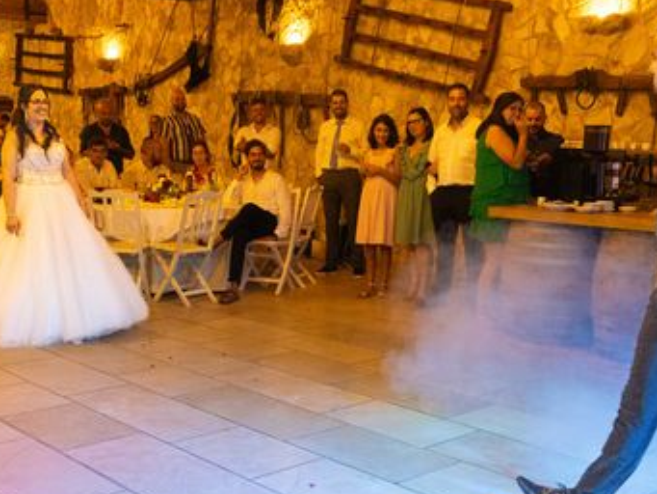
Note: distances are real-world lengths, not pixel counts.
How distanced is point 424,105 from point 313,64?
1.78 meters

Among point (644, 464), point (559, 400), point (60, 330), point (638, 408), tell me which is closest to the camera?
point (638, 408)

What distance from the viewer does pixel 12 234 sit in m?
5.20

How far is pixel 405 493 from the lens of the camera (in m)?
3.06

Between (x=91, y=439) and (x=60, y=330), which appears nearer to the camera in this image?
(x=91, y=439)

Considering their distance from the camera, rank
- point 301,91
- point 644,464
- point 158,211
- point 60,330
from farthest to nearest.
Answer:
point 301,91 > point 158,211 > point 60,330 > point 644,464

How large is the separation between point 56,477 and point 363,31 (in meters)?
6.72

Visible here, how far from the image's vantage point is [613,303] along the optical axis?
5083 millimetres

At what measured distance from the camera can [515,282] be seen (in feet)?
18.4

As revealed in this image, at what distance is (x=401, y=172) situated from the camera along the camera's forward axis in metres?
7.04

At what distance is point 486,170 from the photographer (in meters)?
5.95

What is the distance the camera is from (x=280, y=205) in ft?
23.5

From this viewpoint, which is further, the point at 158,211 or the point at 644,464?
the point at 158,211

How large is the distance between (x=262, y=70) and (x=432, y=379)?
6477 millimetres

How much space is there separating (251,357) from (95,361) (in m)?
0.86

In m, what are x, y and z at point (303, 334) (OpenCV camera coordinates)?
(-0.16, 0.56, 5.61)

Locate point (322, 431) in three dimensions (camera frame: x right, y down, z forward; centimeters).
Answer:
(-2, 78, 371)

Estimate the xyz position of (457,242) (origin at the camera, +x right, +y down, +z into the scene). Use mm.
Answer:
(994, -33, 6878)

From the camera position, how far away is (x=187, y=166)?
8783 mm

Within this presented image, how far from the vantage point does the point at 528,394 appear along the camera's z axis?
173 inches

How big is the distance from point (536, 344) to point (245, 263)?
277 centimetres

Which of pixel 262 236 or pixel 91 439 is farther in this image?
pixel 262 236

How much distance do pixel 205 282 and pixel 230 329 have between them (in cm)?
110
